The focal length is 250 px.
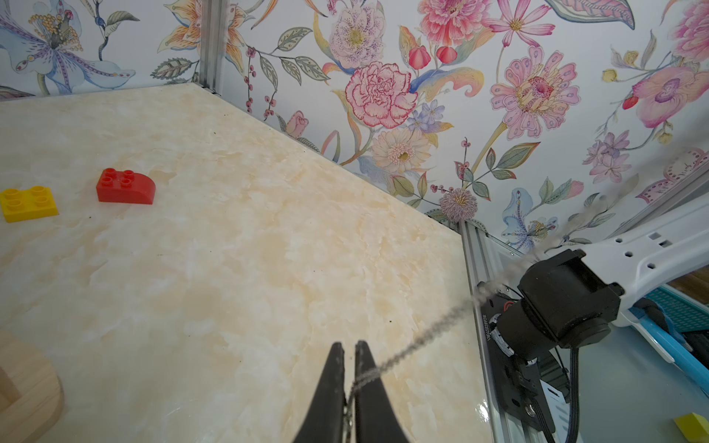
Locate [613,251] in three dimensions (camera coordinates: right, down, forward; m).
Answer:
(0.299, 0.039, 0.282)

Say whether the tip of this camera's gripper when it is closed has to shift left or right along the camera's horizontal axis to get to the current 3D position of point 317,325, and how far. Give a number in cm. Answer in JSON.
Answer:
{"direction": "left", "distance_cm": 3.8}

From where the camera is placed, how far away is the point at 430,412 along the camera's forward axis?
258 mm

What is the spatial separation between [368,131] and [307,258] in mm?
379

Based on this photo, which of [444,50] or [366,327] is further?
[444,50]

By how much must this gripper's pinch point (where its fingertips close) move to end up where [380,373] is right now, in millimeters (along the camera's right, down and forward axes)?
(32, 108, 171)

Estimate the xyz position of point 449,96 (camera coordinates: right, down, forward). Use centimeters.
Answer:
(20.9, -23.8, 52.8)

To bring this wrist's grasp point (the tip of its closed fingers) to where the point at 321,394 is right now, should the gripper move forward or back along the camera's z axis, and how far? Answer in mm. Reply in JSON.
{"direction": "back", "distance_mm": 26}

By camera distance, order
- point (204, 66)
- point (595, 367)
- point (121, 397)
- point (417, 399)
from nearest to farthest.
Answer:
point (121, 397), point (417, 399), point (595, 367), point (204, 66)

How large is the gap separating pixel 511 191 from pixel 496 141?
11.9 cm

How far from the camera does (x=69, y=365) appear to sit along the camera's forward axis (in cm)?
17.8

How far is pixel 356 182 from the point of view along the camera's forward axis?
0.55 m

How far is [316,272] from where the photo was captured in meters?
0.33

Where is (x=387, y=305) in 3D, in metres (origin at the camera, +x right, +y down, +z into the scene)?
(0.049, 0.115, 0.338)

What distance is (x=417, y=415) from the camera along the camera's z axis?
25.0 cm

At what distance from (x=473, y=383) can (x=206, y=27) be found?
81.9 cm

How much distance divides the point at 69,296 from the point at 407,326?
339 millimetres

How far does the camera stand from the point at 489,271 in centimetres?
50.8

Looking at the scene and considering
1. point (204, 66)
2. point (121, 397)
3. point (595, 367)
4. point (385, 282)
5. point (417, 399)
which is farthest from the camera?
point (204, 66)

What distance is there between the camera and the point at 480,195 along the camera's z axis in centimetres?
60.3

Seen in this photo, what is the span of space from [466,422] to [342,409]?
0.28m

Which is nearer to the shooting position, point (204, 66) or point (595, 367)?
point (595, 367)

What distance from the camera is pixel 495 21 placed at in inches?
17.93

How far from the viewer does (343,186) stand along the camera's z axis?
51.9 cm

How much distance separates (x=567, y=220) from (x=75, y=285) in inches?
32.42

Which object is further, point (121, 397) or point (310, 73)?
point (310, 73)

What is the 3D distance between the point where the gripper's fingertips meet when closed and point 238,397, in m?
0.17
